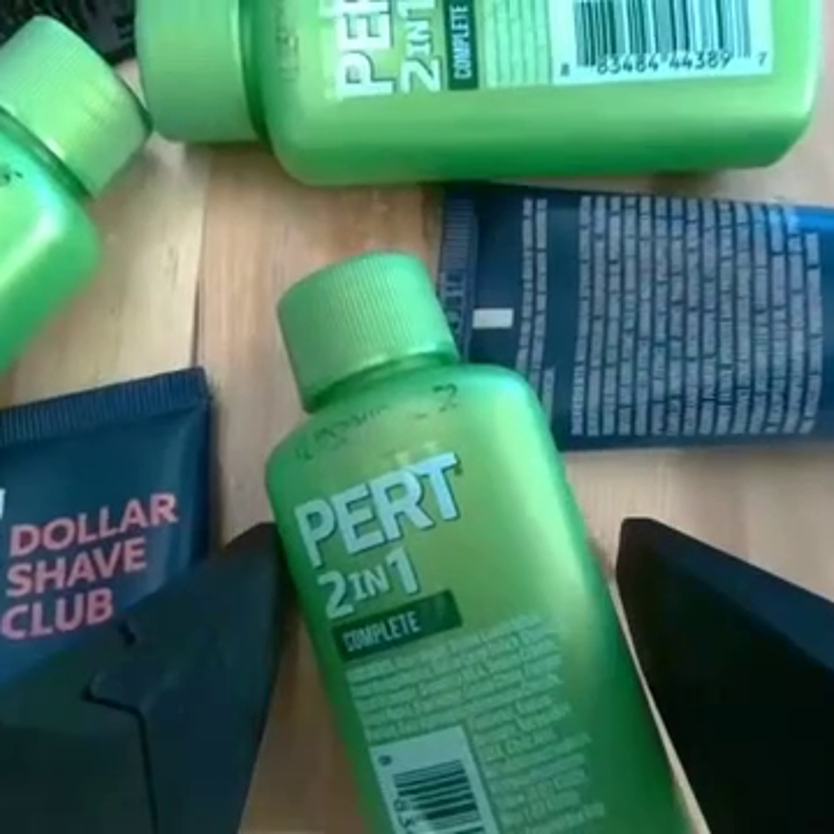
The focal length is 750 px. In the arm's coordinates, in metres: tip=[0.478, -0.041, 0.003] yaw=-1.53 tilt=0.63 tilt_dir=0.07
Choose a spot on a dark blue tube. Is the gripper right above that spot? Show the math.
Dark blue tube: pixel (774, 302)
Going straight down, the gripper lands at: (467, 544)
Offset right in the picture ≈ 0.041 m
Offset up in the picture ≈ 0.031 m
Picture right, in the arm's axes = (cos(yaw), sin(yaw)) = (cos(-1.53), sin(-1.53)) = (0.041, -0.999)
Picture up, in the arm's axes = (-sin(yaw), cos(yaw)) = (0.999, 0.041)
Move = offset right * picture right + offset up * picture up = 0.041 * (0.041, -0.999) + 0.031 * (0.999, 0.041) = (0.033, -0.040) m
Target = tip + move = (0.478, -0.041) + (0.033, -0.040) = (0.511, -0.081) m
Distance to move = sqrt(0.033^2 + (-0.040)^2) = 0.052 m
Lined up (within 0.02 m)? 0.052 >= 0.02, so no
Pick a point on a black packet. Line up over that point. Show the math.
Black packet: pixel (68, 557)
Going straight down, the gripper lands at: (467, 544)
Offset right in the picture ≈ -0.056 m
Offset up in the picture ≈ -0.003 m
Picture right, in the arm's axes = (cos(yaw), sin(yaw)) = (cos(-1.53), sin(-1.53)) = (0.041, -0.999)
Picture up, in the arm's axes = (-sin(yaw), cos(yaw)) = (0.999, 0.041)
Move = offset right * picture right + offset up * picture up = -0.056 * (0.041, -0.999) + (-0.003) * (0.999, 0.041) = (-0.005, 0.056) m
Target = tip + move = (0.478, -0.041) + (-0.005, 0.056) = (0.473, 0.015) m
Distance to move = sqrt((-0.005)^2 + 0.056^2) = 0.056 m
Lined up before the move (within 0.02 m)? 0.056 >= 0.02, so no
